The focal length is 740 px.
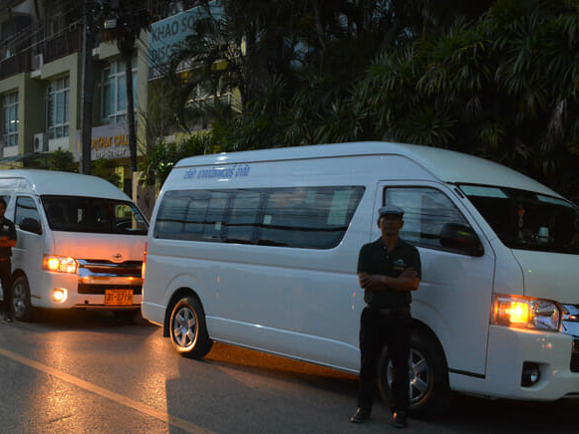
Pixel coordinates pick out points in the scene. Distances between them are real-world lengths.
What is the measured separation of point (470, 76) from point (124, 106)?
68.9ft

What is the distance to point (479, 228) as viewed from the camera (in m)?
5.73

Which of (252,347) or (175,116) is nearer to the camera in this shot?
(252,347)

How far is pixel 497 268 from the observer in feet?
18.0

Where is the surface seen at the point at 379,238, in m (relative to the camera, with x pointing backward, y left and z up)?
(-5.86, -0.70, -0.17)

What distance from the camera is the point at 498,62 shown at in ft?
33.7

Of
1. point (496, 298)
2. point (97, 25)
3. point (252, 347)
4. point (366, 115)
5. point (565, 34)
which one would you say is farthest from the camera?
point (97, 25)

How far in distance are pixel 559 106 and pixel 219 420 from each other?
20.5ft

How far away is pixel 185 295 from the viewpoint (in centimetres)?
853

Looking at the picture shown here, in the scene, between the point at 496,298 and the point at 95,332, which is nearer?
the point at 496,298

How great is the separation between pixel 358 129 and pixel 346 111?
0.45 metres

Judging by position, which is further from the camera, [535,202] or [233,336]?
[233,336]

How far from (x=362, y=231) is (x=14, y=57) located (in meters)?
34.9

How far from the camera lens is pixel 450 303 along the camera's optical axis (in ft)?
18.8

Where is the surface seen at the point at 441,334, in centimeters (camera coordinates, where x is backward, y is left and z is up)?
(-580, -118, -92)

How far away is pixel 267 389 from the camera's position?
6896 millimetres

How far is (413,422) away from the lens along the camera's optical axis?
587 cm

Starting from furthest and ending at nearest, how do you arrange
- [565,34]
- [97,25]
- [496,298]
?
1. [97,25]
2. [565,34]
3. [496,298]

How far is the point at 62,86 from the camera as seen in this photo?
3357 centimetres

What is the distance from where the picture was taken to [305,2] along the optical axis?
15.1 m

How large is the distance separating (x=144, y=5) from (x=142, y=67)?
470cm

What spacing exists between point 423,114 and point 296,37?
5.88 metres

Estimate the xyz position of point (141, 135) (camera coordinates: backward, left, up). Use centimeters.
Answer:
(-2621, 525, 287)
